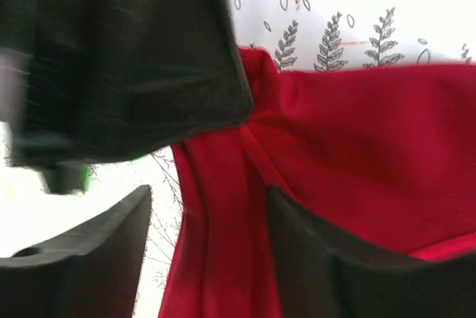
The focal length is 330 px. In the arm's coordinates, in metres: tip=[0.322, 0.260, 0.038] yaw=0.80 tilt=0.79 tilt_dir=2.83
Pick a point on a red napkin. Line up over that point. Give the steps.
Red napkin: pixel (371, 147)
Going straight down, the gripper lands at: (215, 187)
Offset right in the picture ≈ 0.066 m
Offset up in the picture ≈ 0.022 m
Picture right, in the arm's axes = (cos(yaw), sin(yaw)) = (cos(0.80), sin(0.80)) = (0.697, 0.717)
Picture up, in the arm's axes = (-sin(yaw), cos(yaw)) = (-0.717, 0.697)
Move = offset right × picture right + offset up × picture up = 0.066 × (0.697, 0.717) + 0.022 × (-0.717, 0.697) = (0.030, 0.063) m
New position = tip + move = (0.322, 0.260) + (0.030, 0.063) = (0.352, 0.323) m
Length of the move = √(0.030² + 0.063²) = 0.070 m
Lined up already (within 0.02 m)? 0.070 ≥ 0.02, so no
